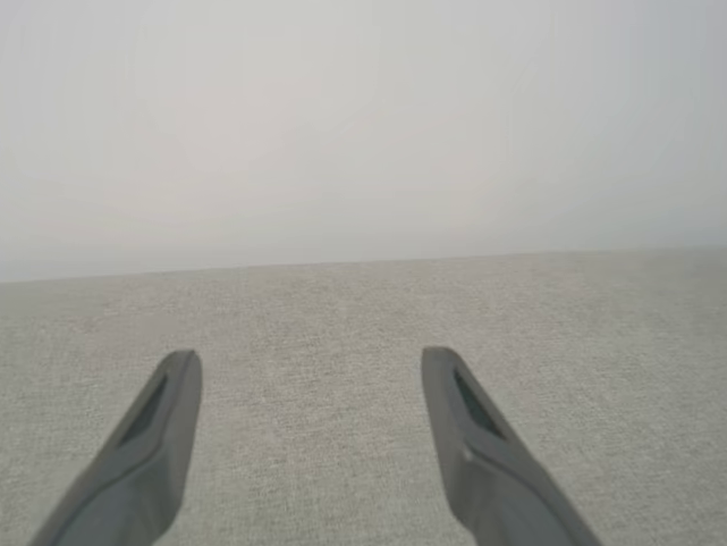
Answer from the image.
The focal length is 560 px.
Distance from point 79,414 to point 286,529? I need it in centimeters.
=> Approx. 11.5 centimeters.
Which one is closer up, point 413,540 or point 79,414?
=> Point 413,540.
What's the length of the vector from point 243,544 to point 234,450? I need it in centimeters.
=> Approx. 4.3 centimeters.
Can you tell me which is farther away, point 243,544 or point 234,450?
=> Point 234,450.
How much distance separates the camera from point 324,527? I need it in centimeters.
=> Approx. 20.4 centimeters.
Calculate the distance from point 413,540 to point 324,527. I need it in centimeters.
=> Approx. 3.2 centimeters.
